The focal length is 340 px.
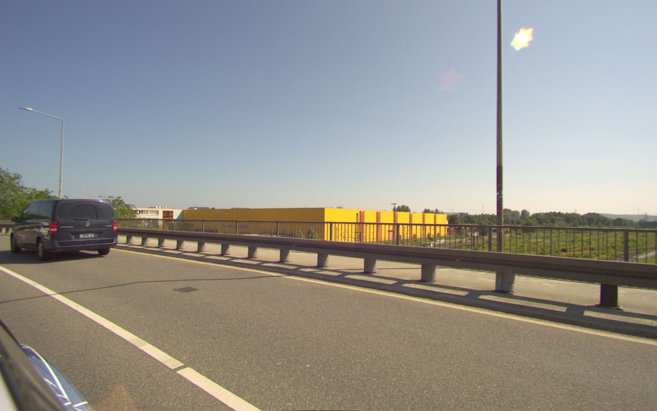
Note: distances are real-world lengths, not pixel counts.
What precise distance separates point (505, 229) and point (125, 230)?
1027 centimetres

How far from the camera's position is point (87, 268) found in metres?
8.87

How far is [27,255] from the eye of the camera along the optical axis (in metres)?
11.3

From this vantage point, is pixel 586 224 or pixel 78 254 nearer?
pixel 586 224

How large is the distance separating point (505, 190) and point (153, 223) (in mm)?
17194

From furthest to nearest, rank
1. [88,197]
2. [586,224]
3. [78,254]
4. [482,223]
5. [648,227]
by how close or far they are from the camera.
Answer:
[88,197], [78,254], [482,223], [586,224], [648,227]

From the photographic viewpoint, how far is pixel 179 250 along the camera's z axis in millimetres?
12118

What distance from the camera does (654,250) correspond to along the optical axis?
6389 millimetres

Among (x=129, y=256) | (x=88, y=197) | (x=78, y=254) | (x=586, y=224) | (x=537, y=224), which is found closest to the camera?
(x=586, y=224)

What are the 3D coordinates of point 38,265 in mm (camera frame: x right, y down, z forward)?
(-7995, 1676, 9571)

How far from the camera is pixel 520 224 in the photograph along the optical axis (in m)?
7.77

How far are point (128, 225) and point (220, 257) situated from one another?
283 centimetres

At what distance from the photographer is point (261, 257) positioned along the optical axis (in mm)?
9996

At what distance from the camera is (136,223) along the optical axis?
10444mm

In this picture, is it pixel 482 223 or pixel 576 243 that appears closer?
pixel 576 243

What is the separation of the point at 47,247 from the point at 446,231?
446 inches

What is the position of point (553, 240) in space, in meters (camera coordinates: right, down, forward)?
(4.96, 0.77, 7.36)

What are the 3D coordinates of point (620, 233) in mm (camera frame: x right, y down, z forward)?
(5774, 552, 6644)

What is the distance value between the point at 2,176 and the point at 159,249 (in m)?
50.4

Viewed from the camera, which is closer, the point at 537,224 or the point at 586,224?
the point at 586,224

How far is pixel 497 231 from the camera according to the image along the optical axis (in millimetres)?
8230

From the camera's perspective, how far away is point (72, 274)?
799 cm

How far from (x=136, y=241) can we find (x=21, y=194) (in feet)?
176
